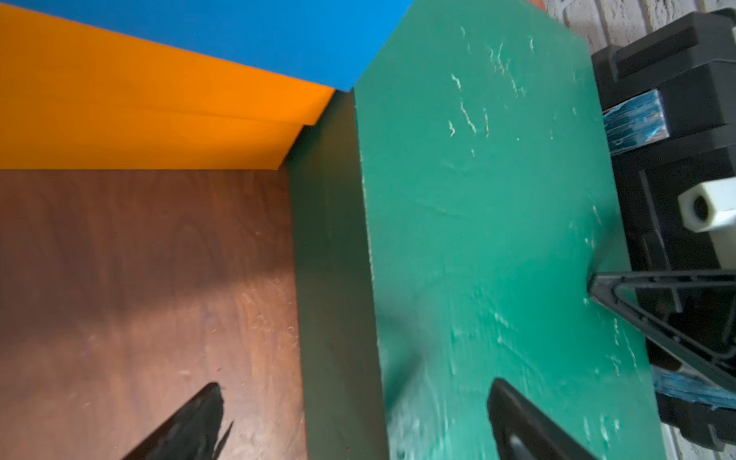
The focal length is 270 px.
est. distance the spot at pixel (406, 185) to the spot at pixel (110, 105) (centimeters) = 12.7
the spot at pixel (342, 33) z-depth (centimeters) = 8.5
the spot at pixel (335, 39) depth (centimeters) = 8.7
the spot at pixel (406, 185) depth (centimeters) = 12.4
